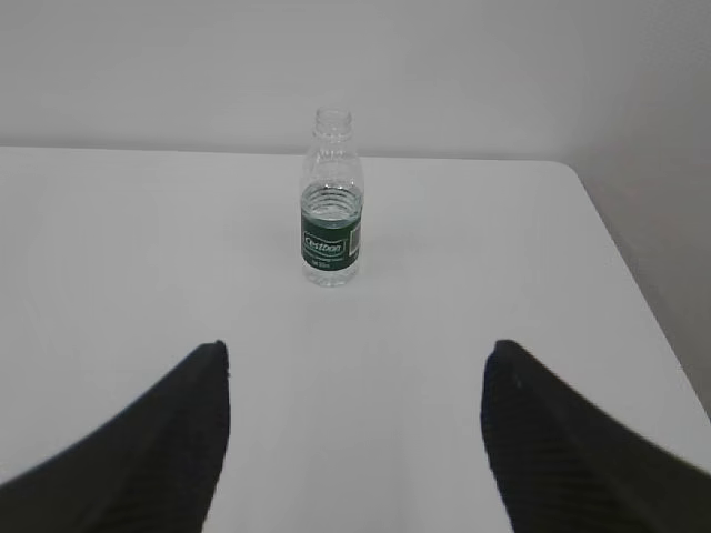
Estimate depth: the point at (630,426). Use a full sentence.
In this image, the depth of the point at (630,426) is roughly 17.4 inches.

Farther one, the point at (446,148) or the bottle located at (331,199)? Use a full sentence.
Comparing the bottle located at (331,199) and the point at (446,148), the more distant object is the point at (446,148).

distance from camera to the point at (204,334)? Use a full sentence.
In camera coordinates, the point at (204,334) has a depth of 19.3 inches.

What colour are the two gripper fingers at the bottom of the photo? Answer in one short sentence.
The gripper fingers are black.

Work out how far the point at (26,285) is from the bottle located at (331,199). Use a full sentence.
The bottle located at (331,199) lies at a distance from the point at (26,285) of about 11.9 inches.

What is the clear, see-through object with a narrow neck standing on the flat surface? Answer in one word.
Bottle

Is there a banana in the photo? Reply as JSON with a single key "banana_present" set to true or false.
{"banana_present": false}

